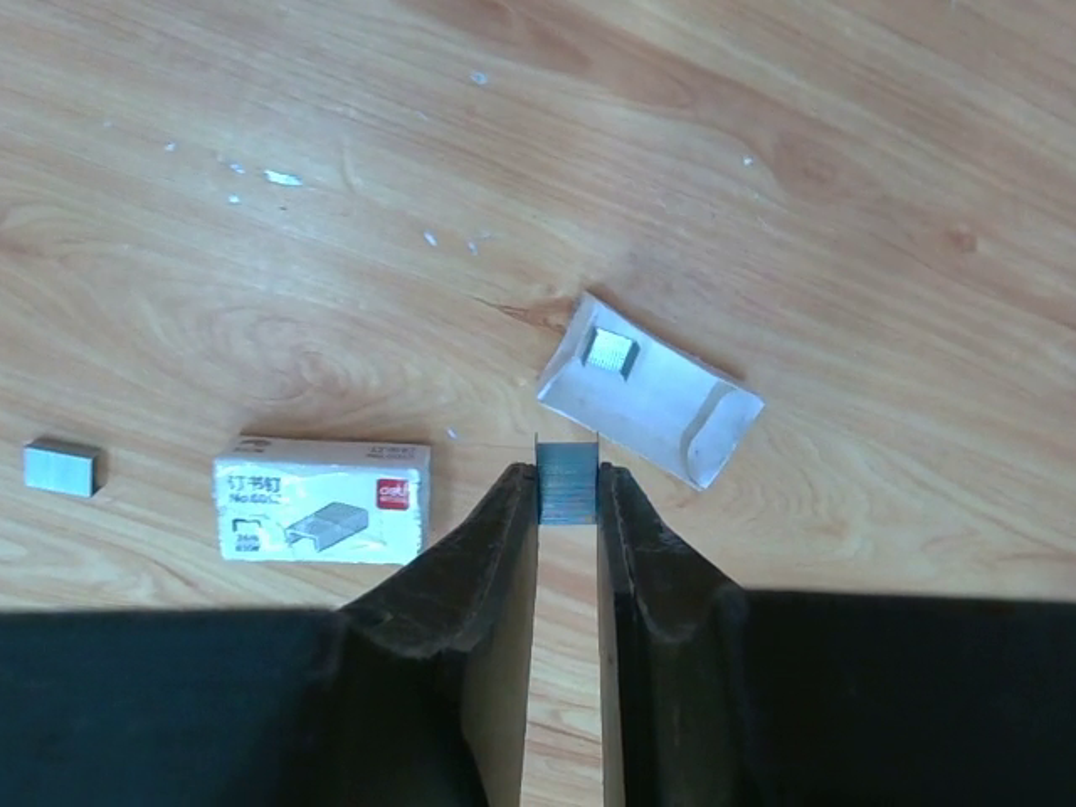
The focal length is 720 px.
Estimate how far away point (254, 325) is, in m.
0.19
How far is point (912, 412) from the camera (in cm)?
20.9
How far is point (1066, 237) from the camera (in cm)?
19.3
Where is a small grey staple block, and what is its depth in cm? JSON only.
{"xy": [59, 463], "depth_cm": 19.4}
